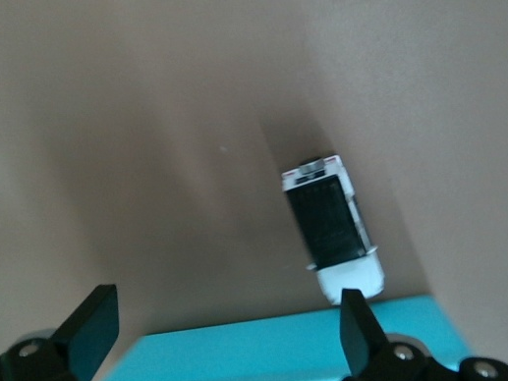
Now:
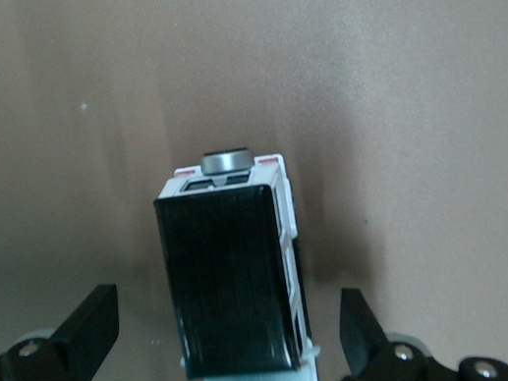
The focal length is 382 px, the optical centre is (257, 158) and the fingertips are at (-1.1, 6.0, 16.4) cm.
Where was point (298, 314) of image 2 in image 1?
[362, 232]
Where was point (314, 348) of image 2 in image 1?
[374, 246]
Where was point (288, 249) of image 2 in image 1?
[351, 202]
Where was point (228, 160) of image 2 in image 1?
[313, 165]
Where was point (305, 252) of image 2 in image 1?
[359, 201]
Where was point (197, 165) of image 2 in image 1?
[295, 168]
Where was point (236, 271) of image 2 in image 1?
[330, 214]
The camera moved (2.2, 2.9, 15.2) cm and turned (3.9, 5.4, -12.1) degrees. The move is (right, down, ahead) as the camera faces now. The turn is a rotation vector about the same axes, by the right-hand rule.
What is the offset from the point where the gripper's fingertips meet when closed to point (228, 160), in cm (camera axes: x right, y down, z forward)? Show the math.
In image 1: (313, 165)
Lens distortion: small
Without the rotation = (313, 165) rotated by (-3.9, -5.4, 12.1) degrees = (272, 199)
Parallax in x = 272 - 228 = 44 px
Pixels from centre = 272 - 257 = 15 px
Depth = (focal length × move right - pixels from centre × move ahead) / parallax = (382 × 2.2 - 15 × 15.2) / 44 = (840.4 - 228) / 44 = 612.4 / 44 = 13.9 cm
Right of the camera = (x - centre x) × depth / focal length = (228 - 257) × 13.9 / 382 = -1.1 cm
Down from the camera = (y - centre y) × depth / focal length = (160 - 158) × 13.9 / 382 = 0.1 cm
Offset = (right, down, depth) - fingertips = (-1.1, 0.1, 13.9) - (-1.1, 6.0, 16.4) = (0.0, -5.9, -2.5) cm
Between the fingers? no
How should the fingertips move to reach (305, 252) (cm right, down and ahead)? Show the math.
In image 1: (359, 201)
Lens distortion: small
Without the rotation = (359, 201) rotated by (-3.9, -5.4, 12.1) degrees = (309, 243)
Parallax in y = 243 - 252 = -9 px, too small to triangulate
Depth ≈ 18.1 cm
Right of the camera = (x - centre x) × depth / focal length = (305 - 257) × 18.1 / 382 = 2.3 cm
Down from the camera = (y - centre y) × depth / focal length = (252 - 158) × 18.1 / 382 = 4.5 cm
Offset = (right, down, depth) - fingertips = (2.3, 4.5, 18.1) - (-1.1, 6.0, 16.4) = (3.4, -1.5, 1.7) cm
Between the fingers? no
